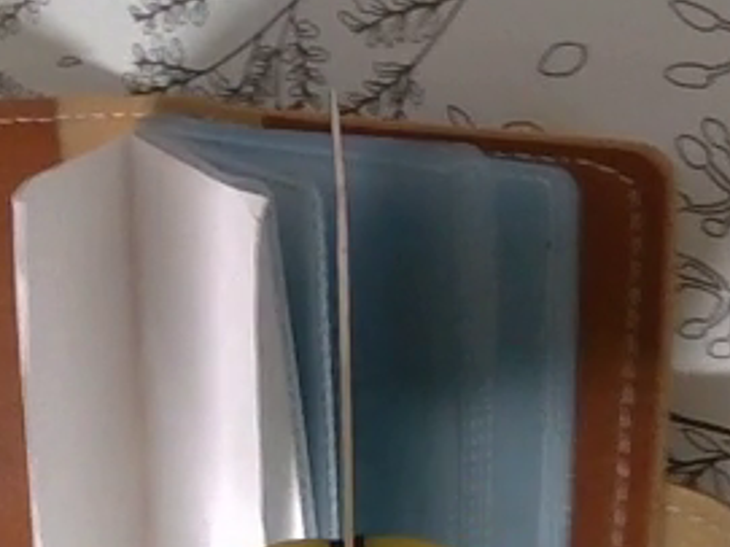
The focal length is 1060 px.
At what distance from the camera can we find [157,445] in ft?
0.464

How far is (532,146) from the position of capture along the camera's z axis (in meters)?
0.137

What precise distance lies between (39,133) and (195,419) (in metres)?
0.056

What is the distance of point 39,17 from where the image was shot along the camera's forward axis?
171mm

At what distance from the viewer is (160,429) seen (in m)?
0.141

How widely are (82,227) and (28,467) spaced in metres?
0.048

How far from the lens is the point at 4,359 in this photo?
164mm

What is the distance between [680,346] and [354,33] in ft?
0.201

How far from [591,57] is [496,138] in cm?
1.6

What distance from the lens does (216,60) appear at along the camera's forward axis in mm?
158

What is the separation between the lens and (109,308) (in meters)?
0.143

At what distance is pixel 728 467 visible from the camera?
140 millimetres

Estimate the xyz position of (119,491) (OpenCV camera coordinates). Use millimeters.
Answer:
(-34, 30, 148)

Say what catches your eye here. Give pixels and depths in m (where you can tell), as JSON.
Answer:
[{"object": "white leaf", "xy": [127, 357], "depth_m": 0.143}, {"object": "thin sheet", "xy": [343, 332]}]

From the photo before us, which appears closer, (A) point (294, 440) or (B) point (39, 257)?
(A) point (294, 440)

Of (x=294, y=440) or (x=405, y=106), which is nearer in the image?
(x=294, y=440)

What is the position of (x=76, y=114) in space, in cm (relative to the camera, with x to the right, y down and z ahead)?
(-4.4, -2.4, 15.8)
